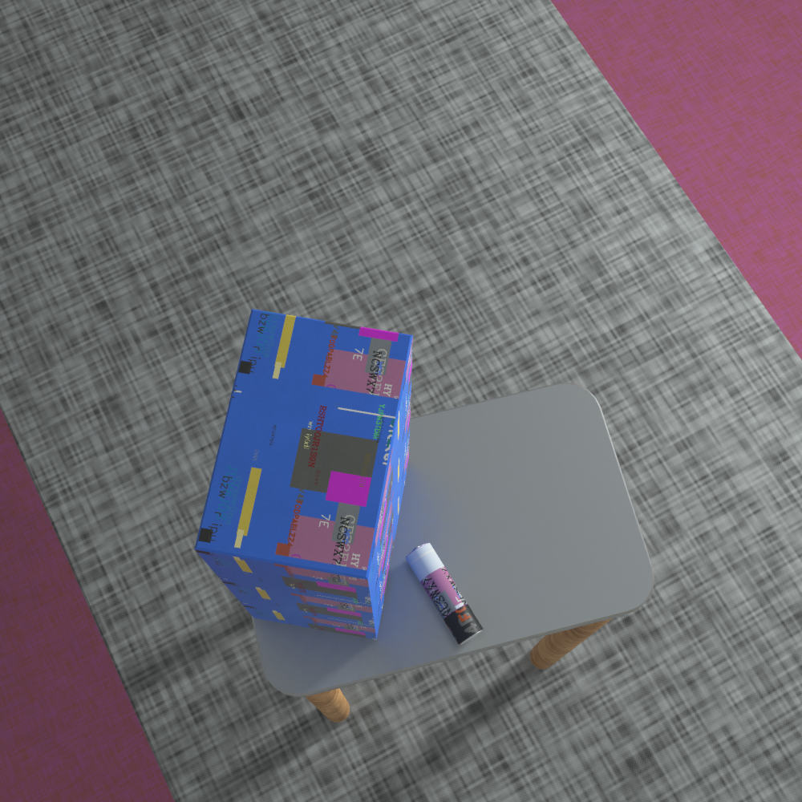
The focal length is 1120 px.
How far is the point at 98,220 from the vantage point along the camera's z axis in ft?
3.182

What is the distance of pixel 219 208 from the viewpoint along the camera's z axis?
3.196 ft

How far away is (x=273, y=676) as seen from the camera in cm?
54.2

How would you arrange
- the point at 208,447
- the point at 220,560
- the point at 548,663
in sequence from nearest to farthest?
the point at 220,560
the point at 548,663
the point at 208,447

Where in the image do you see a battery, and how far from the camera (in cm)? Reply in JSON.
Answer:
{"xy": [443, 593], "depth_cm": 54.1}

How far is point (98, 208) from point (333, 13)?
287 mm

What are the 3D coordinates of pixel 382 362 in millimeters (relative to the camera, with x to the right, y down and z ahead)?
(-7, -14, 411)

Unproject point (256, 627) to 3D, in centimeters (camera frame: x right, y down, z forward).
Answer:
(-7.1, 11.1, 54.9)

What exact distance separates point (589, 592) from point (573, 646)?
0.534 feet

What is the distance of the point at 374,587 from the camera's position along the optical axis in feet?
1.435

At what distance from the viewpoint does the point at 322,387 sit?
0.407 m

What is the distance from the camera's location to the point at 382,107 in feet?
3.307

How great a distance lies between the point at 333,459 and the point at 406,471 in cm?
16.9

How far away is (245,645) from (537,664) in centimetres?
22.2

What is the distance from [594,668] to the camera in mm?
848

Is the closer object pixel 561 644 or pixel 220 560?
pixel 220 560

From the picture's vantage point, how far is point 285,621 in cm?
54.2

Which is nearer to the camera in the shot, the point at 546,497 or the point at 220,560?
the point at 220,560
